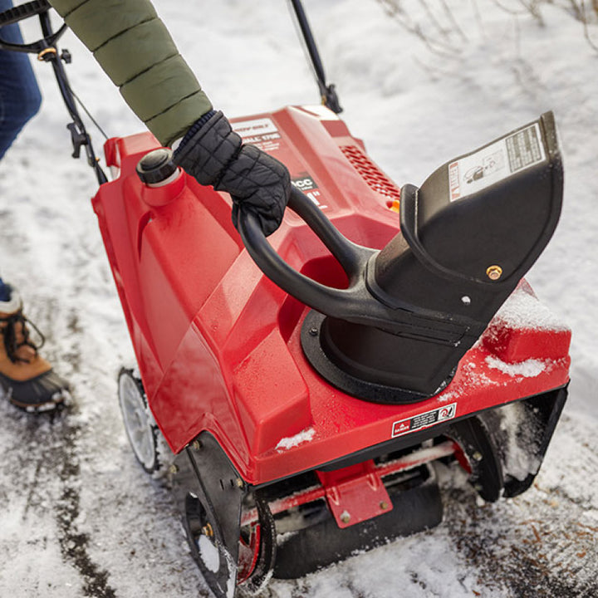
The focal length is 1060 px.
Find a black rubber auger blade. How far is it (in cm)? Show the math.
Location: (362, 534)
Edge pixels: (274, 569), (440, 499)
Span in the image = √((440 - 274)² + (569 - 499)²) = 180 px
Actual span ≈ 27.2 cm
Distance = focal length × actual span / span in the image = 1060 × 27.2 / 180 = 160.2 cm
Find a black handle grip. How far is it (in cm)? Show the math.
Location: (297, 279)
Edge pixels: (241, 209), (360, 299)
Span in the image = √((360 - 241)² + (299 - 209)²) = 149 px
Actual span ≈ 18.3 cm
Distance = focal length × actual span / span in the image = 1060 × 18.3 / 149 = 130.2 cm
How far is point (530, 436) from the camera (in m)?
1.60
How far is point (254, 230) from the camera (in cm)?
129.3
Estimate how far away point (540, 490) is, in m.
1.74
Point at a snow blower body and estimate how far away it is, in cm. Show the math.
Location: (335, 339)
Edge pixels: (129, 432), (555, 226)
Span in the image = √((555 - 129)² + (432 - 226)²) = 473 px
Actual span ≈ 64.6 cm
Distance = focal length × actual span / span in the image = 1060 × 64.6 / 473 = 144.8 cm
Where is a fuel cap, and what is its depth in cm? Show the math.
Location: (156, 166)
Edge pixels: (139, 177), (172, 155)
Span in the image = √((172 - 139)² + (177 - 155)²) = 40 px
Actual span ≈ 5.9 cm
Distance = focal length × actual span / span in the image = 1060 × 5.9 / 40 = 156.3 cm
